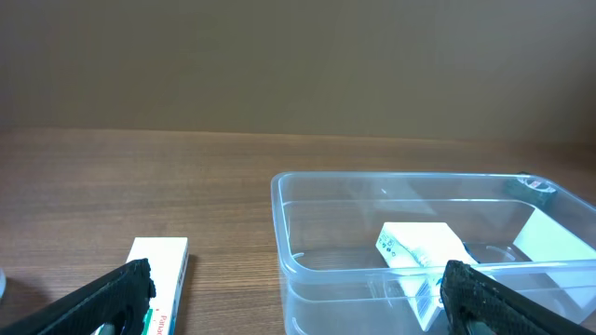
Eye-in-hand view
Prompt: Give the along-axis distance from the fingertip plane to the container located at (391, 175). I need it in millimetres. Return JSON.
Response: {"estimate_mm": 210}

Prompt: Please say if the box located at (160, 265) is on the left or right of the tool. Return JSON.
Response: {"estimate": "left"}

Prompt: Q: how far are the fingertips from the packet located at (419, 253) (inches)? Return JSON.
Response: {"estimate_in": 8.7}

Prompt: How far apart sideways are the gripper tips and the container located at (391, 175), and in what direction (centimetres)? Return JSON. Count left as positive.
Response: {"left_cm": -9.7}

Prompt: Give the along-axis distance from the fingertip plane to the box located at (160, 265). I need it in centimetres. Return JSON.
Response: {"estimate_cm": 13.7}

